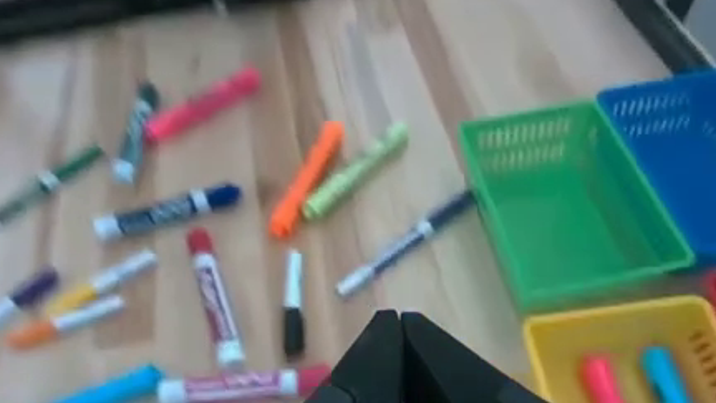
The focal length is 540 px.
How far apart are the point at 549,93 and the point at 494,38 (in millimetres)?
92

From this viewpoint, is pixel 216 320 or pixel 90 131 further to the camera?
pixel 90 131

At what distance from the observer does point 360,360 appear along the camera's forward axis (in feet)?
0.26

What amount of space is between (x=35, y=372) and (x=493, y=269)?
346mm

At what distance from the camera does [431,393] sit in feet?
0.25

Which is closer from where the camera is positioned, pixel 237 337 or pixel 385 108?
pixel 237 337

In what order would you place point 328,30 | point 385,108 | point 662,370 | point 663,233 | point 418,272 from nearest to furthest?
point 662,370 < point 663,233 < point 418,272 < point 385,108 < point 328,30

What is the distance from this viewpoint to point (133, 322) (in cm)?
39.7

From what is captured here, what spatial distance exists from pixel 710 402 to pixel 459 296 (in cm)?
16.4

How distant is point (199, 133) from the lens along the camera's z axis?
50.9 cm

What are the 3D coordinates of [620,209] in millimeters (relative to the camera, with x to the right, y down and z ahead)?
(194, 7, 401)

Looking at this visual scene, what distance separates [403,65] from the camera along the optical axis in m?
0.55

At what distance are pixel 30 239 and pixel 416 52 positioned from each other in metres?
0.40

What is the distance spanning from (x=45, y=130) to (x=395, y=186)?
352 mm

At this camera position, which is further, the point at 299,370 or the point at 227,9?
the point at 227,9

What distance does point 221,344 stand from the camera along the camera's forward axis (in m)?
0.36

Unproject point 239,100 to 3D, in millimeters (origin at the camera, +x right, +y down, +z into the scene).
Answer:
(-117, -99, 533)

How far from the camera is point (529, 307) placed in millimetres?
368

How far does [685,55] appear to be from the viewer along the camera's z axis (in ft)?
1.68

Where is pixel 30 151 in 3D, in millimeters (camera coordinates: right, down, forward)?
(-314, -48, 509)

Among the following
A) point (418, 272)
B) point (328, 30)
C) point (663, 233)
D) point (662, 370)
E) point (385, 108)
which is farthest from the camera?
point (328, 30)

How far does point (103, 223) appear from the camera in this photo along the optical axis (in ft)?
1.43

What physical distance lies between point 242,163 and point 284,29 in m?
0.19
